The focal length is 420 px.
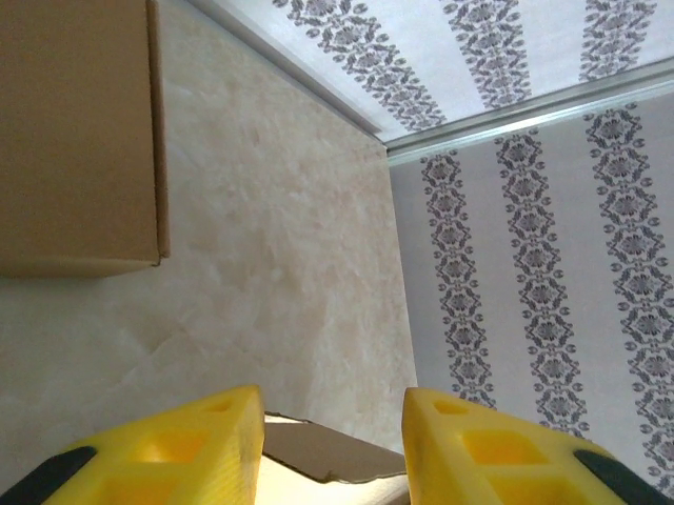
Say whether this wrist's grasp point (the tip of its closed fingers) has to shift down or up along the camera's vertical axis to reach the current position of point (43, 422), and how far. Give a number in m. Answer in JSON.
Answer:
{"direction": "down", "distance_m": 0.047}

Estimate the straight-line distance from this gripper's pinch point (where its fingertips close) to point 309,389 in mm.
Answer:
327

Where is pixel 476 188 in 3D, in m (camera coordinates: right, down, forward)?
(0.256, -0.117, 0.722)

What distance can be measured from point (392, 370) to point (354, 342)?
4.94 inches

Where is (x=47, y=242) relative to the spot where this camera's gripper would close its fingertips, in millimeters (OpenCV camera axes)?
(-116, -40, 73)

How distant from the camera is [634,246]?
0.608 metres

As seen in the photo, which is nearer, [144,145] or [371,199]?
[144,145]

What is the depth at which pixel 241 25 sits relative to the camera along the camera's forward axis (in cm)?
40.2

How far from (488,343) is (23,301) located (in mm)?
667

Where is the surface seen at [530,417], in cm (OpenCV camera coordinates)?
(32.5, 26.2, 66.7)

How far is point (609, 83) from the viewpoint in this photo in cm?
60.8

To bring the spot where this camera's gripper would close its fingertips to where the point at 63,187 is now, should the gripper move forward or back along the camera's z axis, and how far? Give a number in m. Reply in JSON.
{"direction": "forward", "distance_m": 0.082}

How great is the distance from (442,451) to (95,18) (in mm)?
240

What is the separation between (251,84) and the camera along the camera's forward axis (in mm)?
395

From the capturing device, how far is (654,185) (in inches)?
23.58

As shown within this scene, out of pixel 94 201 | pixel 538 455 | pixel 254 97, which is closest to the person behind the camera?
pixel 538 455

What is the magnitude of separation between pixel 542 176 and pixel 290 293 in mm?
501

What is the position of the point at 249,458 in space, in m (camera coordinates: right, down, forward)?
(-0.016, 0.040, 0.082)

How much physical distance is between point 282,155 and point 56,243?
281 millimetres

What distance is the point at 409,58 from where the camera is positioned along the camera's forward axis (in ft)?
1.662

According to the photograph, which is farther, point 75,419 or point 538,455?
point 75,419

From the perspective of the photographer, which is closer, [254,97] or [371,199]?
[254,97]

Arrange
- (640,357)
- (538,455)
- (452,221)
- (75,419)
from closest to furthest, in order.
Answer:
(538,455) < (75,419) < (640,357) < (452,221)

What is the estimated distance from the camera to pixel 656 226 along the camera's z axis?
1.955ft

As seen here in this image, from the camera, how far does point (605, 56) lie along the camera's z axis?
0.554 m

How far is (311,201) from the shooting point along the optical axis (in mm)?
462

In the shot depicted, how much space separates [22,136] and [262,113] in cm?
26.4
